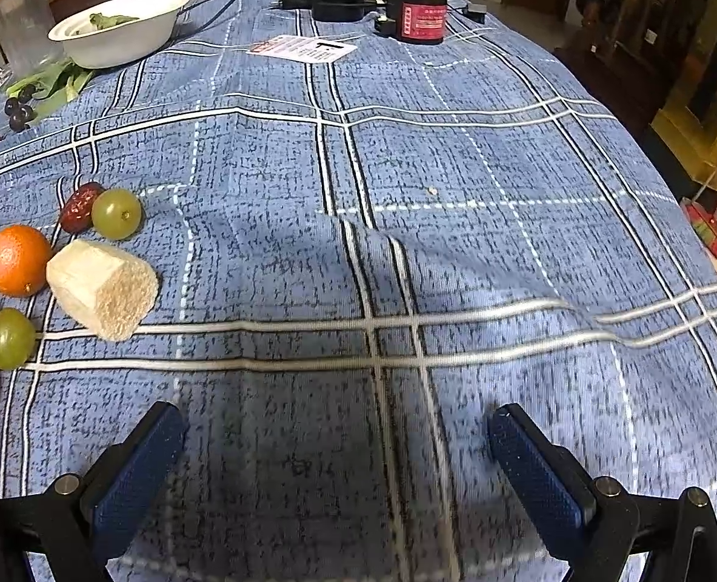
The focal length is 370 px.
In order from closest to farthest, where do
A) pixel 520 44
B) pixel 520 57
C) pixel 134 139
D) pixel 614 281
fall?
pixel 614 281 → pixel 134 139 → pixel 520 57 → pixel 520 44

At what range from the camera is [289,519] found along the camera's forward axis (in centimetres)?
9.4

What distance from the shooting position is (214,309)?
0.431 ft

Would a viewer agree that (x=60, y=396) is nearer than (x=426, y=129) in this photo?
Yes

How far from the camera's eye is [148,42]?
254mm

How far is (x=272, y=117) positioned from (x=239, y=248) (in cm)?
9.2

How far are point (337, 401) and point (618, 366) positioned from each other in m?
0.099

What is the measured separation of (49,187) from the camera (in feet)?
0.529

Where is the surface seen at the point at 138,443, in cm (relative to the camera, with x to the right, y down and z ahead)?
(-5.6, 3.9, 7.7)

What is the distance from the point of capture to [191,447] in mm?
103

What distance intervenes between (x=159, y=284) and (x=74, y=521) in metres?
0.105

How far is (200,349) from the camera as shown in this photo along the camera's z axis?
123 millimetres

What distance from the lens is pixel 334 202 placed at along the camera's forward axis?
0.165 m

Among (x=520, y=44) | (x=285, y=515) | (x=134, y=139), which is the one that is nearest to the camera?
(x=285, y=515)

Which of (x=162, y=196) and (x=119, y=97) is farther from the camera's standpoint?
(x=119, y=97)

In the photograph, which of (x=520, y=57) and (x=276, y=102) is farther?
(x=520, y=57)

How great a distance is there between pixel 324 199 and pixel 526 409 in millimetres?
121

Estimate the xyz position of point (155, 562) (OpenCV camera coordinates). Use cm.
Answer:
(-6.1, 8.5, 7.9)

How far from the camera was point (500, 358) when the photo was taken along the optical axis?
117 millimetres

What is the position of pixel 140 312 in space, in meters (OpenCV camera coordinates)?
(-0.083, 0.008, 0.124)

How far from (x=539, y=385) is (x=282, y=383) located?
8.5 cm

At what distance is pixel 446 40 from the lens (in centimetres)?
28.7

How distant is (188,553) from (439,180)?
0.612 ft
